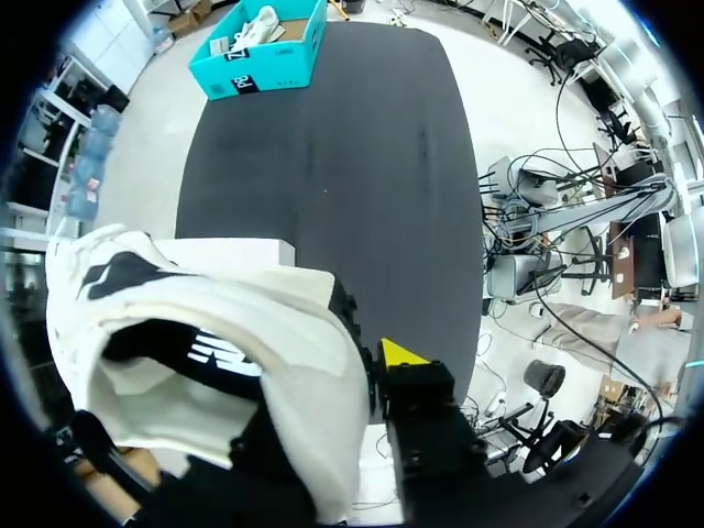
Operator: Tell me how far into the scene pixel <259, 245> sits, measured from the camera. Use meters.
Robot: About 0.294 m.
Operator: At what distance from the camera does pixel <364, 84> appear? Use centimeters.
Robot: About 46.1 cm.
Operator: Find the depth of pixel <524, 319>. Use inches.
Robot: About 50.9 in.
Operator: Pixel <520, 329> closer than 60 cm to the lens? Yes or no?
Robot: No.
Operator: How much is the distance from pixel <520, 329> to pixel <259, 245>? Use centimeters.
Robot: About 171.1 cm.
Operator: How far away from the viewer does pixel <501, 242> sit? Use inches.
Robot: About 43.6 in.
